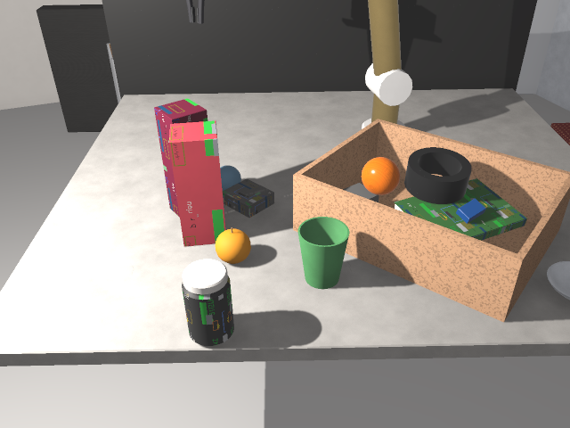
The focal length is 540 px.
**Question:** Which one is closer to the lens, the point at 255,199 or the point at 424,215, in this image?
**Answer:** point at 424,215

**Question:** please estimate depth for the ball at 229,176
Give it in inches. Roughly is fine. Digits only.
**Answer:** 43

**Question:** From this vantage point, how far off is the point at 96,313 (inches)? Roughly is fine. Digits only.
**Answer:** 33

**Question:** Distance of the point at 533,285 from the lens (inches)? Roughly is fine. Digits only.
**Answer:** 35

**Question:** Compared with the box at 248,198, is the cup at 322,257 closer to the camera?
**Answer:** Yes.

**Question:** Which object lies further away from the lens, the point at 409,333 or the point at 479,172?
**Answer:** point at 479,172

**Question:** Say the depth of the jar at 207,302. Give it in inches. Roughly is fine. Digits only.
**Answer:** 29

